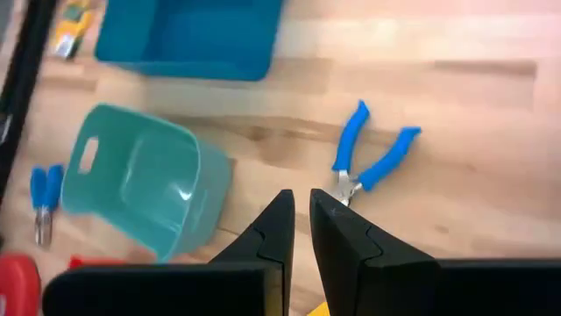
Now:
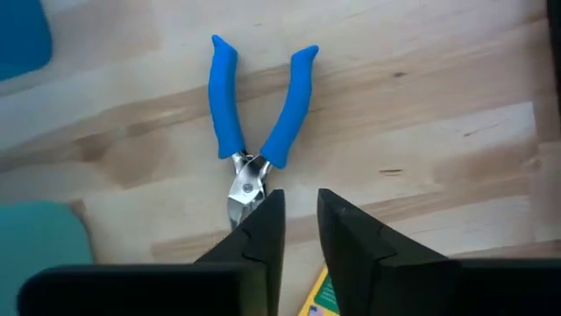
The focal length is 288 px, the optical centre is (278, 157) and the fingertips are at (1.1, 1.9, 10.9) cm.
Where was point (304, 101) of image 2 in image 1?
[398, 158]
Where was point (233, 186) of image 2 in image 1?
[332, 189]
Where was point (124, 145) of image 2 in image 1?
[277, 139]
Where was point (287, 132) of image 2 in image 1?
[380, 172]
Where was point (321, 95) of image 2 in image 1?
[412, 159]
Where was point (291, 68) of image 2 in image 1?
[398, 135]
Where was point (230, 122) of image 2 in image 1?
[347, 152]
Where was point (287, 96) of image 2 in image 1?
[389, 150]
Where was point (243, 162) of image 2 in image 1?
[345, 178]
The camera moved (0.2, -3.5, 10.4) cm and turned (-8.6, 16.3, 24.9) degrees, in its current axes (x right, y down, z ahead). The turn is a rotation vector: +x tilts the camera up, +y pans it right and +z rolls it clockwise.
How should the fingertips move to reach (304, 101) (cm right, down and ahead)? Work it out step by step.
Same point in image 1: (398, 158)
Lens distortion: small
With the camera's turn undone = (398, 158) rotated by (8.6, -16.3, -24.9) degrees = (295, 86)
Shift in y = 86 - 101 = -15 px
Pixels from centre = 86 - 157 = -71 px
Depth = (focal length · move down - pixels from centre · move ahead) / shift = (288 · (-3.5) - (-71) · 10.4) / (-15) = (-1008 - (-738.4)) / (-15) = -269.6 / (-15) = 18.0 cm
Right of the camera = (x - centre x) · depth / focal length = (304 - 278) · 18.0 / 288 = 1.6 cm
Down from the camera = (y - centre y) · depth / focal length = (101 - 157) · 18.0 / 288 = -3.5 cm
Offset = (right, down, depth) - fingertips = (1.6, -3.5, 18.0) - (1.1, 1.9, 10.9) = (0.5, -5.4, 7.1) cm
Between the fingers? no
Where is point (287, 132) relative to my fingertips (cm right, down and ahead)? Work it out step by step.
Same point in image 1: (380, 172)
Lens distortion: small
With the camera's turn undone = (380, 172) rotated by (8.6, -16.3, -24.9) degrees = (285, 105)
Shift in y = 105 - 132 = -27 px
Pixels from centre = 105 - 157 = -52 px
Depth = (focal length · move down - pixels from centre · move ahead) / shift = (288 · (-3.5) - (-52) · 10.4) / (-27) = (-1008 - (-540.8)) / (-27) = -467.2 / (-27) = 17.3 cm
Right of the camera = (x - centre x) · depth / focal length = (287 - 278) · 17.3 / 288 = 0.5 cm
Down from the camera = (y - centre y) · depth / focal length = (132 - 157) · 17.3 / 288 = -1.5 cm
Offset = (right, down, depth) - fingertips = (0.5, -1.5, 17.3) - (1.1, 1.9, 10.9) = (-0.6, -3.4, 6.4) cm
Between the fingers? no
